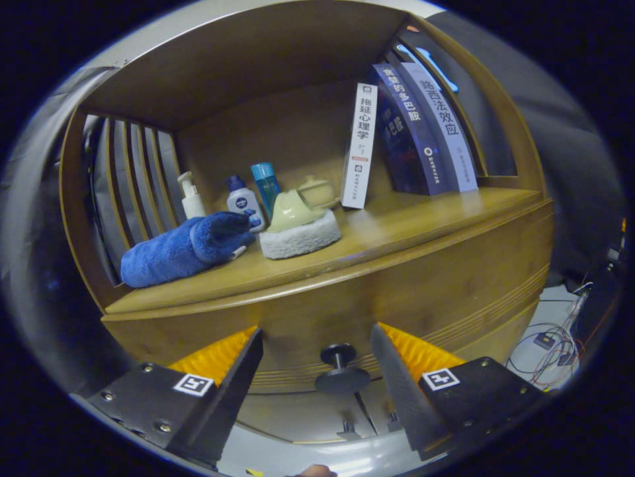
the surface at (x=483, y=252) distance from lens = 13.3 cm
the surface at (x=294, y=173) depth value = 47.3 cm
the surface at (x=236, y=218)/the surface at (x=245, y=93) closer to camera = the surface at (x=236, y=218)
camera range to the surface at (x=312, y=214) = 19.0 cm
